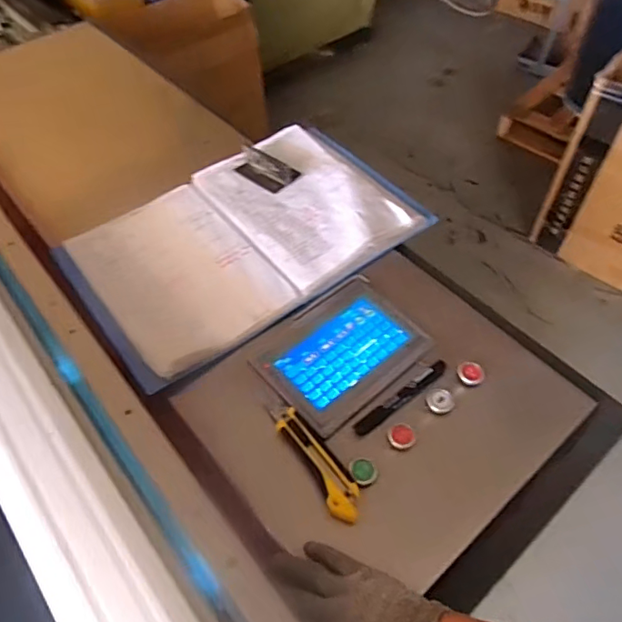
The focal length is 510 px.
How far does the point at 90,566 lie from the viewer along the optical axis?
1.288 feet

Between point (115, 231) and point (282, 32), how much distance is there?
1.724 m

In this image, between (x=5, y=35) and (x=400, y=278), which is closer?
(x=400, y=278)

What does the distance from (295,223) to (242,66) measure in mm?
1236

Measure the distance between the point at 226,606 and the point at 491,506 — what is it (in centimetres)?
32.3

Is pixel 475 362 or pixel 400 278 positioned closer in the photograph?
pixel 475 362

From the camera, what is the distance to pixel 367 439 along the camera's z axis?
581 mm

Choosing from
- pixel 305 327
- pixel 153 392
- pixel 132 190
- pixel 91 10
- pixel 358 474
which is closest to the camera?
pixel 358 474

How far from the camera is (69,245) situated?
2.447ft

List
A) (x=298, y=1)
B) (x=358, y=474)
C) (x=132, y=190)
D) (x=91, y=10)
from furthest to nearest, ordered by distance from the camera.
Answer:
(x=298, y=1) > (x=91, y=10) > (x=132, y=190) > (x=358, y=474)

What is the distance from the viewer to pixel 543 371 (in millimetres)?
629

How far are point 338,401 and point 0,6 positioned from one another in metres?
1.861

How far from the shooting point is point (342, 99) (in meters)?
2.344

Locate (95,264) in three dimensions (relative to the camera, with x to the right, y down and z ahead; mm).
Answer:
(-302, -66, 720)

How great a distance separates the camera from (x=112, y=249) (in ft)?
2.419

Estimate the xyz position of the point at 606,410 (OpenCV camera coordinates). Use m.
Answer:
(0.354, 0.119, 0.616)

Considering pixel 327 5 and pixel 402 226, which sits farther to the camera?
pixel 327 5

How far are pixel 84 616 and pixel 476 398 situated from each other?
1.465ft

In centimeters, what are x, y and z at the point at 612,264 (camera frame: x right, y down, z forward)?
(93.2, -14.5, 158.8)

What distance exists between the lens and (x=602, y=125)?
1342 mm

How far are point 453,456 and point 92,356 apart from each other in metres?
0.408

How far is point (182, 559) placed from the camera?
1.322ft

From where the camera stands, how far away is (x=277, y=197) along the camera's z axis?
2.617ft
